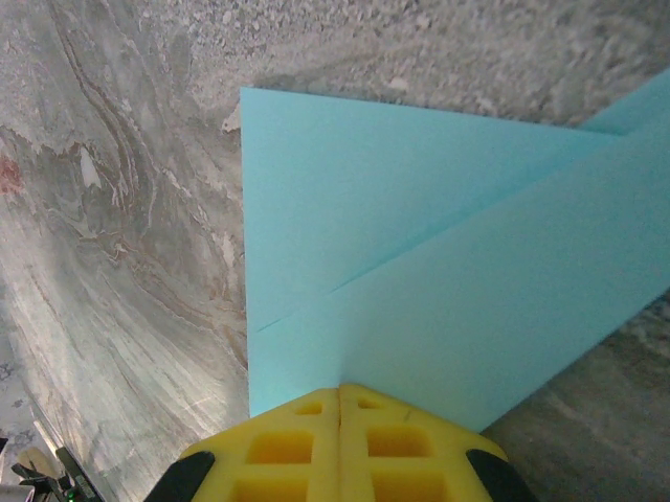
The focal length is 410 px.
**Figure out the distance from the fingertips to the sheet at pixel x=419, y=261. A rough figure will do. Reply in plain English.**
Measured from the fingertips, the sheet at pixel x=419, y=261 is 4 centimetres away.

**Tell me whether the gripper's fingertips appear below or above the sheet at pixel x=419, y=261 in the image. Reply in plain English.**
In the image, the gripper's fingertips are below the sheet at pixel x=419, y=261.

